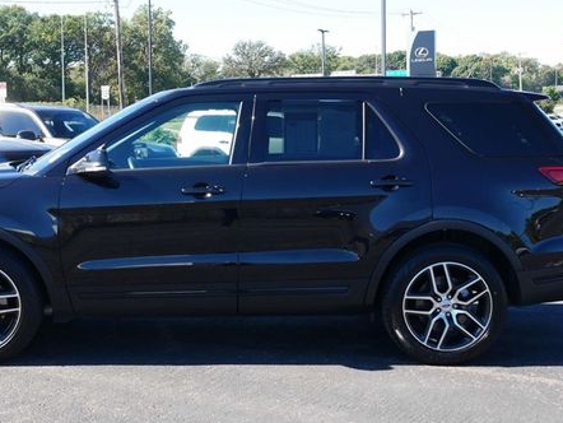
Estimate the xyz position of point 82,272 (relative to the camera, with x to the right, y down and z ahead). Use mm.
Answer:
(-1288, 392, 5032)

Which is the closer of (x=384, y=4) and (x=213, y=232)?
(x=213, y=232)

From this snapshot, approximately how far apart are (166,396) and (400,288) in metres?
1.68

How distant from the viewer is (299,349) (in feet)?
18.4

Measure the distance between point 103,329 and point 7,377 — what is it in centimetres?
125

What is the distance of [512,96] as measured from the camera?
550cm

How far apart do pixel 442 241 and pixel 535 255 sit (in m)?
0.61

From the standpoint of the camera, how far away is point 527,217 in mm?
5302

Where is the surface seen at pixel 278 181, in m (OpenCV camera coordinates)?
(-0.02, -0.19, 5.11)

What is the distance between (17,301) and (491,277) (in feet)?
10.2

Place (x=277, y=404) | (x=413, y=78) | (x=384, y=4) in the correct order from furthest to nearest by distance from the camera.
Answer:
(x=384, y=4)
(x=413, y=78)
(x=277, y=404)

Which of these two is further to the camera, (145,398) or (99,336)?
(99,336)

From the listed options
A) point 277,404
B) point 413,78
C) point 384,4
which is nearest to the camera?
point 277,404

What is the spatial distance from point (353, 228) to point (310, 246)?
0.30 m

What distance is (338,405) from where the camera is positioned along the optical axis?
4523 millimetres

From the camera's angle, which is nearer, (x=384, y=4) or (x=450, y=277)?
(x=450, y=277)

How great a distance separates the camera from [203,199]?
5.04 m

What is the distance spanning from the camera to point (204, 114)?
211 inches

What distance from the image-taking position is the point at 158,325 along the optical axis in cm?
618

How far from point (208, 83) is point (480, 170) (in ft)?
6.37

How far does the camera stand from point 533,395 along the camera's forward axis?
4755 millimetres

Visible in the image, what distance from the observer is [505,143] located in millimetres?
5415

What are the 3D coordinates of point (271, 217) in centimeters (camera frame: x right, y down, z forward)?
(-6, 4, 509)
